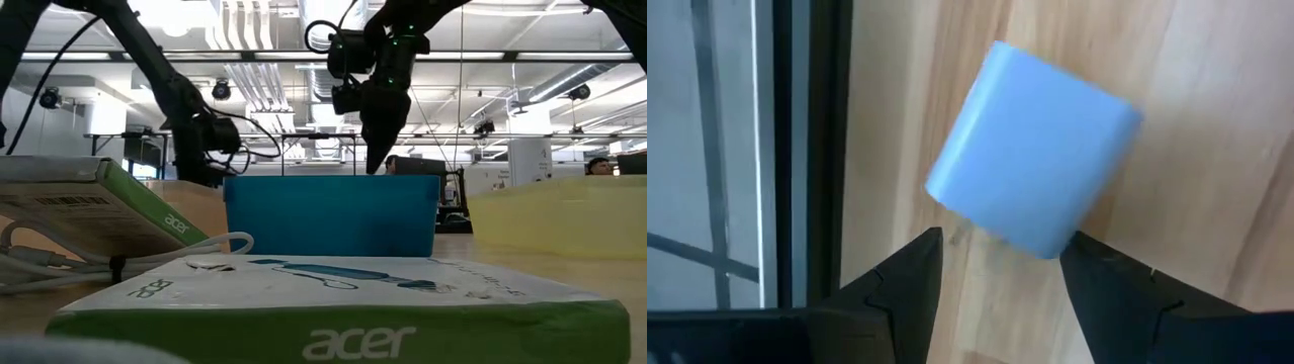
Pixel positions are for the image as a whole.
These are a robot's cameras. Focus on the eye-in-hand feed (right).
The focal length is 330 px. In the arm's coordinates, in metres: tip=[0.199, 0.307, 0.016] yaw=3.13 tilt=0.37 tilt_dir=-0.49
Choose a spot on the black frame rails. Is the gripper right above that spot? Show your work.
Black frame rails: at (825, 142)
Where the gripper would land: (1007, 236)
Gap right in the image ≈ -0.063 m
Gap up in the image ≈ 0.032 m
Image right, in the arm's axes = (cos(yaw), sin(yaw)) = (cos(3.13), sin(3.13)) = (-1.000, 0.012)
Image up, in the arm's axes = (-sin(yaw), cos(yaw)) = (-0.012, -1.000)
Move = gap right × image right + gap up × image up = -0.063 × (-1.000, 0.012) + 0.032 × (-0.012, -1.000) = (0.063, -0.033) m
Goal = tip + move = (0.199, 0.307) + (0.063, -0.033) = (0.262, 0.274) m
Distance to move = √(0.063² + (-0.033)²) = 0.071 m
Lined up (within 0.02 m)? 0.071 ≥ 0.02, so no
